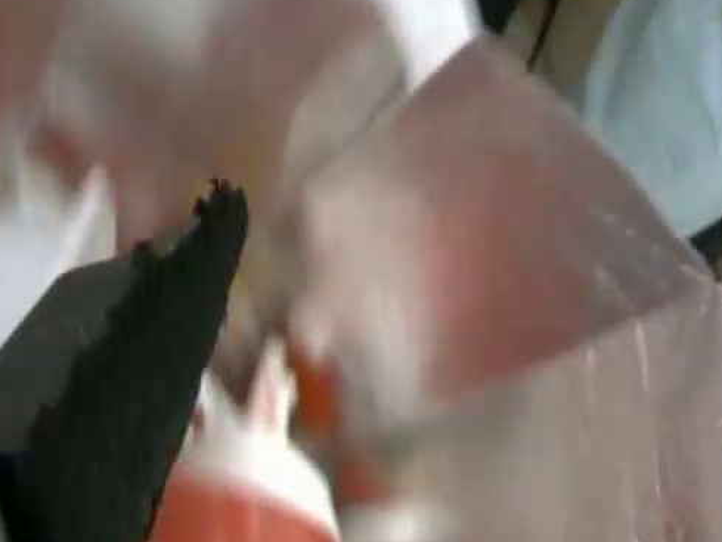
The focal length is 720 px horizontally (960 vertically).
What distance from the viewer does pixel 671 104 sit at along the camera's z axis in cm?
95.6

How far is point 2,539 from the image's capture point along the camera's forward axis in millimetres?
75

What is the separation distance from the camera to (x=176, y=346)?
3.91 inches

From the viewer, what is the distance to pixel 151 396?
0.09 meters

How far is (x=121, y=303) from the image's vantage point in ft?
0.29
